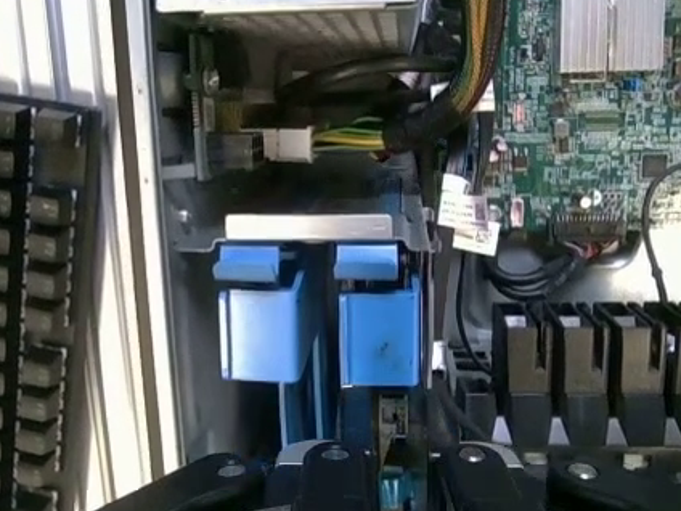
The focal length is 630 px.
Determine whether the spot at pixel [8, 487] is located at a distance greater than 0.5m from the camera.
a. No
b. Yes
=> a
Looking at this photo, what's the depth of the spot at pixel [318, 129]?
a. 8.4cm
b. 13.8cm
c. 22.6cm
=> c
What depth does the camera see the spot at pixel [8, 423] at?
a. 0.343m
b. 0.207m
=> a
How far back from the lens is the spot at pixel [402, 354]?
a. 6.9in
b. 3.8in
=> a
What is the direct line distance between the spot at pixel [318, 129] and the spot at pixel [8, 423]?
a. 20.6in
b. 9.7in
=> b
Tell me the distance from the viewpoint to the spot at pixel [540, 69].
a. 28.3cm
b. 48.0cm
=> a
